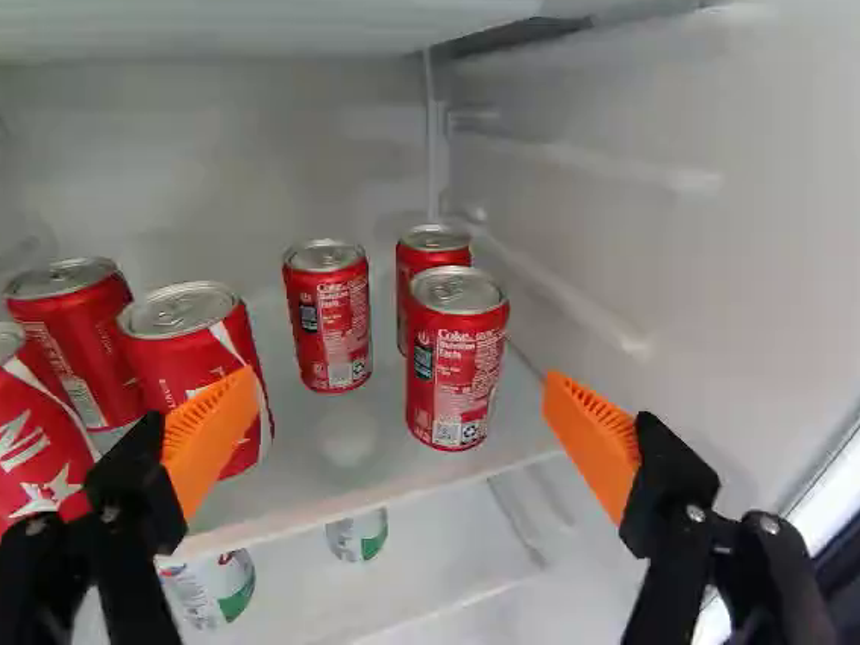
How far is the red metal drink can at (x=458, y=307) from me, looking through this camera, in centimeters? A rough figure will do. 18
How far is the green can at (x=357, y=538) from me, looking through this camera, in centimeters? A rough figure will do. 31
Actual length of the red metal drink can at (x=458, y=307), please. Use centimeters. A rough figure will do. 11
For my lab report, what is the width of the red metal drink can at (x=458, y=307), in centimeters? A rough figure will do. 5
